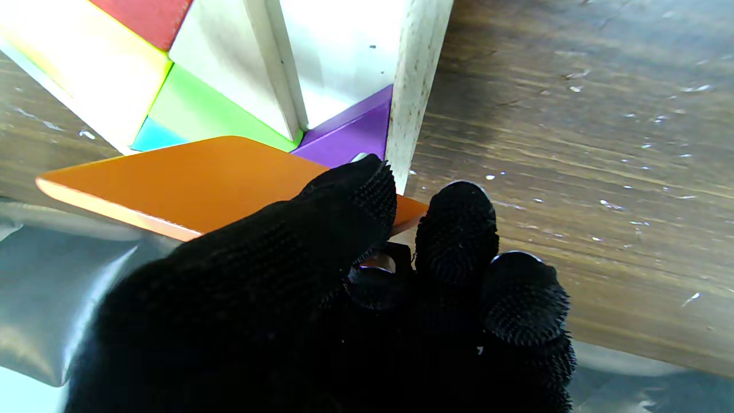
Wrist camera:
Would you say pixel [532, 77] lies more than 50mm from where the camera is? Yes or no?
yes
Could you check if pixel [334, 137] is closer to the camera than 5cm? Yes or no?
no
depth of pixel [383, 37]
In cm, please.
7.7cm
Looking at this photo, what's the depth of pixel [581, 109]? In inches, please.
3.5in
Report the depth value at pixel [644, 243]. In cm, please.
14.5cm
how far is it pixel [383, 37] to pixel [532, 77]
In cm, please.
4.2cm
